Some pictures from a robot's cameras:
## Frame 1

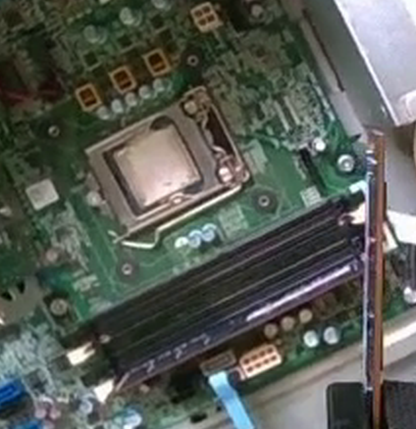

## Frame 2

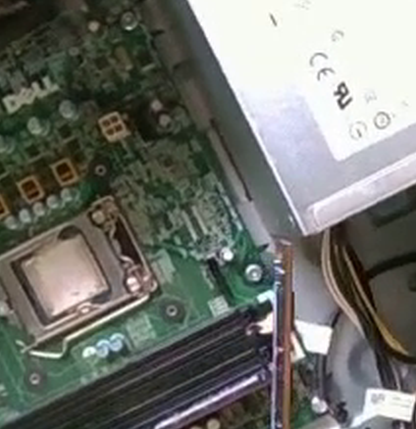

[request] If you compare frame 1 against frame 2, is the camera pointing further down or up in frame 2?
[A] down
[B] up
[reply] B
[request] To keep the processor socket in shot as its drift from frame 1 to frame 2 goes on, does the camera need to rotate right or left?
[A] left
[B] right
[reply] A
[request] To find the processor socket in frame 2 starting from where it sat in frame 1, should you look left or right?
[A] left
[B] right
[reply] A
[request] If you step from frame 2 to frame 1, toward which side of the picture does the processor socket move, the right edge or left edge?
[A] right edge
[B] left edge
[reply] A
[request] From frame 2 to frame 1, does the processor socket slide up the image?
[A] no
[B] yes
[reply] B
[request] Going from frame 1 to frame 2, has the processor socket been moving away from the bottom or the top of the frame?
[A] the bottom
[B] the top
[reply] B
